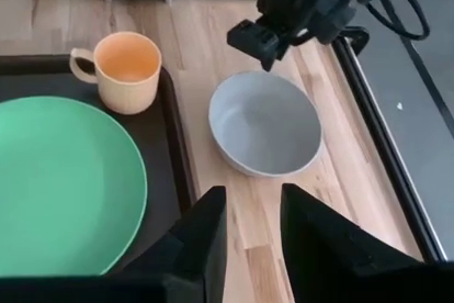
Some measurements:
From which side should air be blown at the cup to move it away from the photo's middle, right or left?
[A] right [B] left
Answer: A
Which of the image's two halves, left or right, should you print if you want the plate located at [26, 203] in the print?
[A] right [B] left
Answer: B
